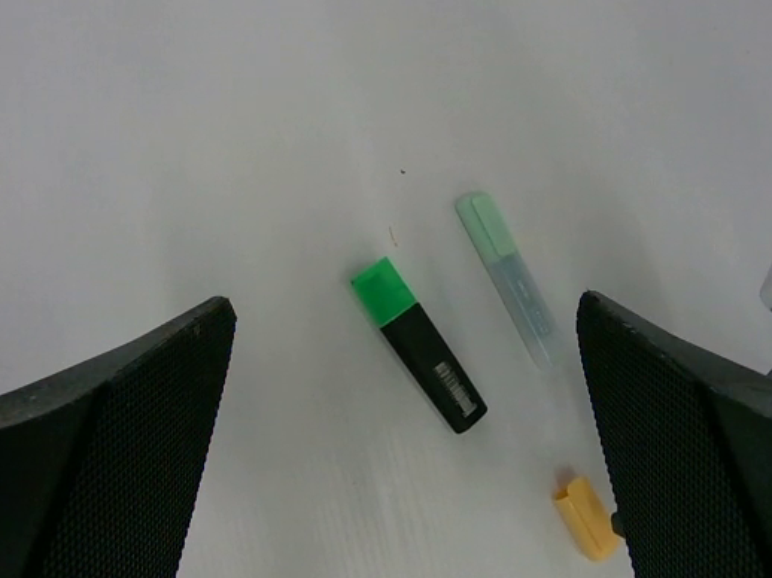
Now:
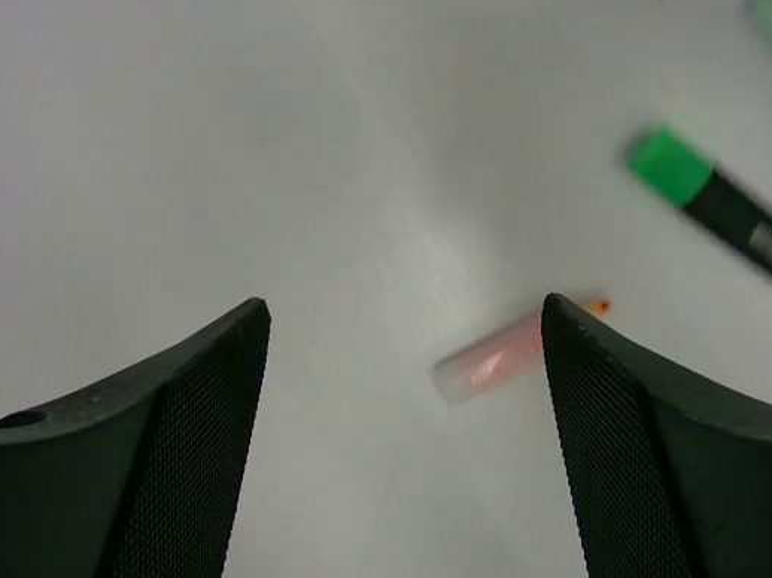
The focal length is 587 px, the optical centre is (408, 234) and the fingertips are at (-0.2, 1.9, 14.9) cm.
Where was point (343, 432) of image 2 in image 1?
out of view
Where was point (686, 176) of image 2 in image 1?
[393, 300]
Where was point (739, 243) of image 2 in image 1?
[422, 373]
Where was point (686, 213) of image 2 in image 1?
[384, 336]
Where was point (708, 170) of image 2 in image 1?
[412, 301]
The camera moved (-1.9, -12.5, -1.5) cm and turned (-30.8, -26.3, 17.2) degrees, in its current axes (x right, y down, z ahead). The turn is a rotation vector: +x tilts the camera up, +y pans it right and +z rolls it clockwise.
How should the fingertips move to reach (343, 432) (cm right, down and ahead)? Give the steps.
In image 1: out of view, so can't triangulate
Depth by eye ≈ 35.5 cm
Right of the camera = (x - centre x) * depth / focal length = (343 - 408) * 35.5 / 587 = -3.9 cm
Down from the camera = (y - centre y) * depth / focal length = (432 - 234) * 35.5 / 587 = 12.0 cm
Offset = (right, down, depth) - fingertips = (-3.9, 12.0, 35.5) - (-0.2, 1.9, 14.9) = (-3.7, 10.1, 20.6) cm
Would the fingertips close on that exact spot? no
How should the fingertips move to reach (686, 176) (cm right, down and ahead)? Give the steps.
In image 1: (393, 300)
Lens distortion: small
Without the rotation = (393, 300) rotated by (30.8, 26.3, -17.2) degrees = (665, -91)
Disparity in y = -91 - 176 = -267 px
Pixels from centre = -91 - 234 = -325 px
Depth = (focal length * move down - pixels from centre * move ahead) / disparity = (587 * (-12.5) - (-325) * (-1.5)) / (-267) = (-7337.5 - 487.5) / (-267) = -7825 / (-267) = 29.3 cm
Right of the camera = (x - centre x) * depth / focal length = (686 - 408) * 29.3 / 587 = 13.9 cm
Down from the camera = (y - centre y) * depth / focal length = (176 - 234) * 29.3 / 587 = -2.9 cm
Offset = (right, down, depth) - fingertips = (13.9, -2.9, 29.3) - (-0.2, 1.9, 14.9) = (14.1, -4.8, 14.4) cm
Would the fingertips close on that exact spot? no
